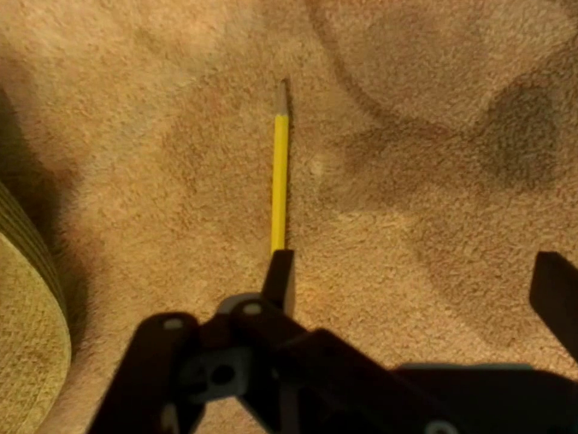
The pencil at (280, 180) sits 22 centimetres from the camera.
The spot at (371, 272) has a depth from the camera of 22 centimetres.
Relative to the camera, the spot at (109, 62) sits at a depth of 24 centimetres.
